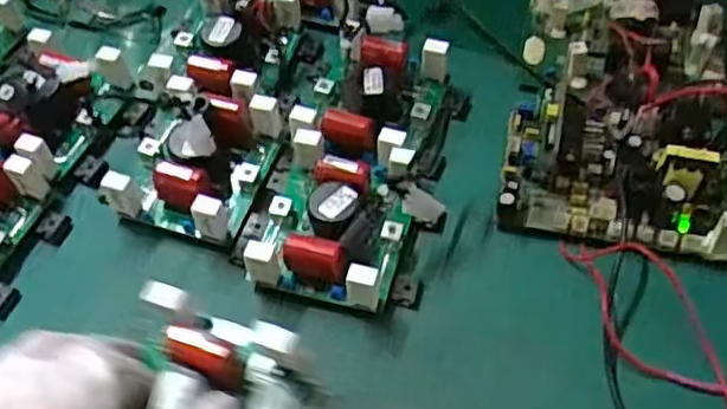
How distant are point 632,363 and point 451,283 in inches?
3.72

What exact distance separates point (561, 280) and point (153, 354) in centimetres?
20.4

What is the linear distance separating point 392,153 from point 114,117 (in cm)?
17.4

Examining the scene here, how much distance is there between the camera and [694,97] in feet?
1.367

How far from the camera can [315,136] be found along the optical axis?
16.27 inches

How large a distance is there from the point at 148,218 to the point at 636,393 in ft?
0.852

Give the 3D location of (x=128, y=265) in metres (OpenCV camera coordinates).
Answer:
(-0.124, 0.032, 0.408)

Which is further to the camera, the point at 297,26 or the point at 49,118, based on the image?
the point at 297,26

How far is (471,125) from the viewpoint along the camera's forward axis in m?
0.461

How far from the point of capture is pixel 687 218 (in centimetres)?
39.7

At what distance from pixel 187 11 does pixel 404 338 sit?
0.286 meters

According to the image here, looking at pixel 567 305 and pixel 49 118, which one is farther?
pixel 49 118

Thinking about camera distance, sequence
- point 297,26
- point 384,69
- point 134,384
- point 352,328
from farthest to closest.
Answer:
point 297,26, point 384,69, point 352,328, point 134,384

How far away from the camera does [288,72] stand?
48.6cm

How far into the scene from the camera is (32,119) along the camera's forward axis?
43.8 cm

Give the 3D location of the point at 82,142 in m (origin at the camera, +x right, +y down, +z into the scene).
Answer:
(-0.162, -0.036, 0.447)

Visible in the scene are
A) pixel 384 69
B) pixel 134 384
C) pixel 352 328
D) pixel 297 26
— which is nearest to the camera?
pixel 134 384

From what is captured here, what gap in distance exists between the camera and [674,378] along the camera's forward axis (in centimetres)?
35.5

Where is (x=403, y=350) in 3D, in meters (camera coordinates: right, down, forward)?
(0.019, 0.070, 0.373)

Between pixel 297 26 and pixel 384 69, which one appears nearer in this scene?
pixel 384 69

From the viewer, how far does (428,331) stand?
380 mm

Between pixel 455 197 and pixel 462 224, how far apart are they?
0.054ft

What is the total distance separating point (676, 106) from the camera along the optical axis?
1.381 feet
